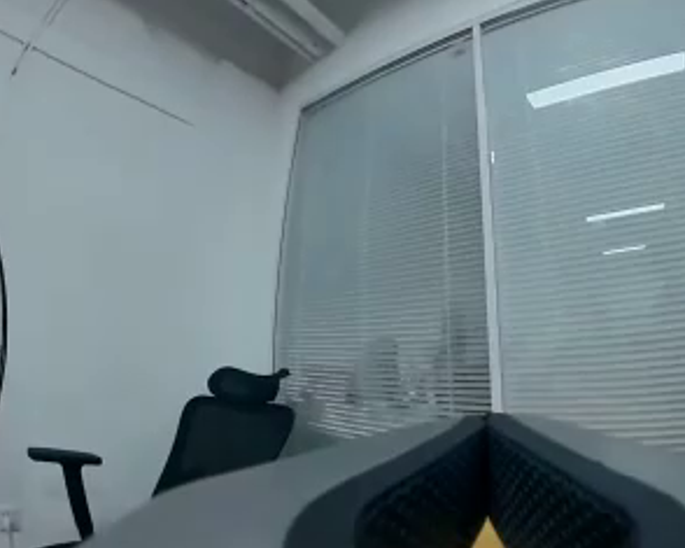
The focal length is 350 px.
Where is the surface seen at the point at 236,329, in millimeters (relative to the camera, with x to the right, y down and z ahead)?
(-490, 254, 1708)

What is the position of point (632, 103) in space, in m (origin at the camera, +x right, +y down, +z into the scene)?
(0.813, -0.520, 0.717)

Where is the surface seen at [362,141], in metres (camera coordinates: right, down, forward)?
(0.065, -0.586, 1.533)

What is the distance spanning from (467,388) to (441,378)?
0.09 meters

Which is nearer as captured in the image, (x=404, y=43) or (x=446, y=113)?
(x=446, y=113)

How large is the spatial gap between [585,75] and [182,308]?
1810mm

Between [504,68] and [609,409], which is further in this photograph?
[504,68]

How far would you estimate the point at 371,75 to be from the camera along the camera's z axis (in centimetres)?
157.8

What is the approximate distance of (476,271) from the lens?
103.0 centimetres

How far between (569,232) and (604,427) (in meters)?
0.56

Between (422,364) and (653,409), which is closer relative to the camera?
(653,409)

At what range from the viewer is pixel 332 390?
1409mm

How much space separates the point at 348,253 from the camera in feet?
4.79

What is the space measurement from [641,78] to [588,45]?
9.67 inches

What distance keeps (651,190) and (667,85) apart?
366mm

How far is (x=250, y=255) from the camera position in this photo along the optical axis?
183.5 centimetres

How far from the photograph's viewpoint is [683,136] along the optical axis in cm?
59.9

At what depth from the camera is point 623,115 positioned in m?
0.74

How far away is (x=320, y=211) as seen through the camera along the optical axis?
163.7cm

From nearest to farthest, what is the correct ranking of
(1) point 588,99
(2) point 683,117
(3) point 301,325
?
(2) point 683,117 < (1) point 588,99 < (3) point 301,325

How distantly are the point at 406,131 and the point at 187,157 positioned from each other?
1.06 meters

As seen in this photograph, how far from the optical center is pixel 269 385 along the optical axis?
4.455ft

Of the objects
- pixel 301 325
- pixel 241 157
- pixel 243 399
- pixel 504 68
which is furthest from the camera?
pixel 241 157
